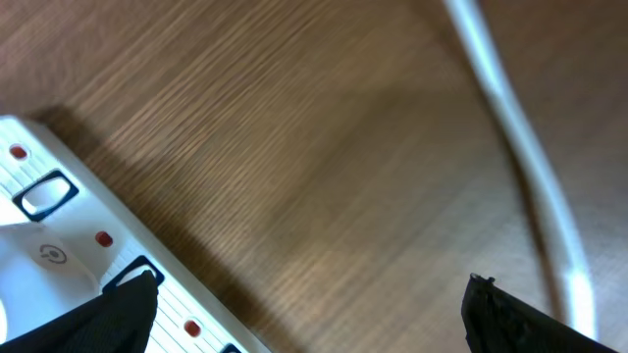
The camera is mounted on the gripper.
| farthest of pixel [408, 332] and pixel [38, 208] | Pixel [408, 332]. |
| depth of pixel [520, 283] | 159 millimetres. |
| pixel [332, 110] z-depth | 165 millimetres. |
| pixel [331, 118] range from camera | 164 millimetres. |
| pixel [442, 261] depth estimate | 159 millimetres. |
